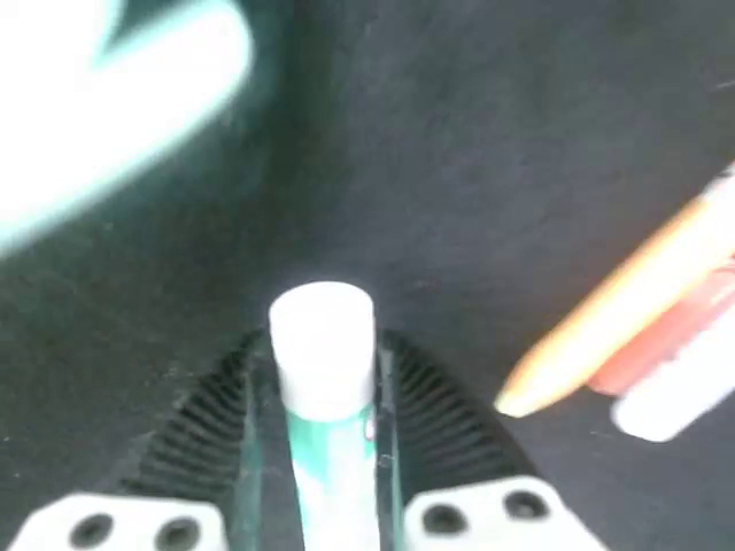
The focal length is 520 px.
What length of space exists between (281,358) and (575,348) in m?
0.072

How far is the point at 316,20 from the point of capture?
10.5 cm

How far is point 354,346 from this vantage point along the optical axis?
11.8cm

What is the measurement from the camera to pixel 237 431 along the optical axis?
9.6 centimetres

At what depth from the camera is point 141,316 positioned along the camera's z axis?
0.129m

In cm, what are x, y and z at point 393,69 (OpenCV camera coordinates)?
(0.3, -4.3, 10.9)

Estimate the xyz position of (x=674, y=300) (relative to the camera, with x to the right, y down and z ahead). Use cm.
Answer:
(7.1, 0.6, 12.4)

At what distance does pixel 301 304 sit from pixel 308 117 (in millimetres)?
42

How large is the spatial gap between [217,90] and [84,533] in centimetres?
8.4

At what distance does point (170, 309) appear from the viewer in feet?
0.422

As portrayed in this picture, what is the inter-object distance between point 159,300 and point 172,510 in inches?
2.51

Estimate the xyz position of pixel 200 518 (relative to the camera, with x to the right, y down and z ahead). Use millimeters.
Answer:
(-25, 35, 74)

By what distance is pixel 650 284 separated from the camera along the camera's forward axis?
0.401ft

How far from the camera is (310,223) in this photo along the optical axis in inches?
4.77

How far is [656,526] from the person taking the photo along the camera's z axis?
158 mm

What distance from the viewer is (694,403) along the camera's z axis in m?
0.134

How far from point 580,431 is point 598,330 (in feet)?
0.112

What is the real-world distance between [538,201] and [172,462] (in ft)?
0.303
